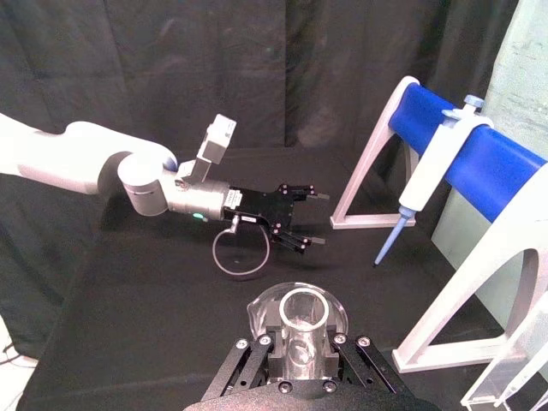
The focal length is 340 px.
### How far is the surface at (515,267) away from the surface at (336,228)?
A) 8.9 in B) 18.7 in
B)

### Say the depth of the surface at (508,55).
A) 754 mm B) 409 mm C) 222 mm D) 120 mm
A)

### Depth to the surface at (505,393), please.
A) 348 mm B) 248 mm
A)

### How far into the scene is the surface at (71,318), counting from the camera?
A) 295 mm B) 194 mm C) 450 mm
C)

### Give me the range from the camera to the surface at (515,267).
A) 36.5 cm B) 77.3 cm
B)

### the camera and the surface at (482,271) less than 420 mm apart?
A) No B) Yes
B)

